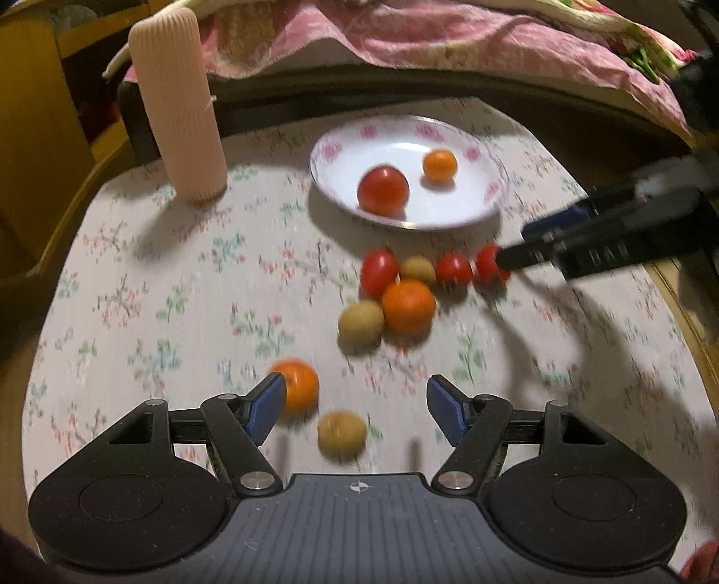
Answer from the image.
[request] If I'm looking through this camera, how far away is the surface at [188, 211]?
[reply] The surface at [188, 211] sits 28.8 centimeters from the camera.
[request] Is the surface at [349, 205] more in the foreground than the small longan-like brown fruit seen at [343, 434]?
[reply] No
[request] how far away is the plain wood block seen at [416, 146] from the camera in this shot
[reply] There isn't a plain wood block in this view.
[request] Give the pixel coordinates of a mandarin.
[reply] [298, 384]
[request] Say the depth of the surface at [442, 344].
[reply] The surface at [442, 344] lies at roughly 22.0 centimeters from the camera.
